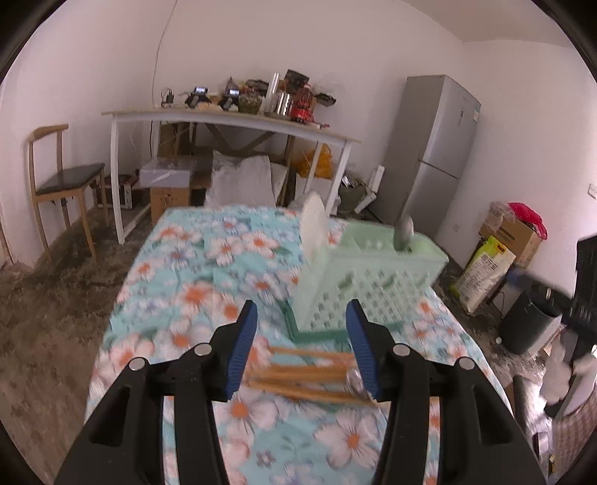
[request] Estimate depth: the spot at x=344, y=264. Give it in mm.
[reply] 211
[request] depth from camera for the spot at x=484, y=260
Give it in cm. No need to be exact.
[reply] 120
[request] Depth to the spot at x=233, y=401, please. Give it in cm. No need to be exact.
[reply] 18
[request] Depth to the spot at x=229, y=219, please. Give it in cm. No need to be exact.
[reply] 43
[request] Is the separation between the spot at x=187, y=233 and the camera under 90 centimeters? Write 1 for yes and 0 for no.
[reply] 1
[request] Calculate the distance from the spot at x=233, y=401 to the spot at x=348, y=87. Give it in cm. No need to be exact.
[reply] 238
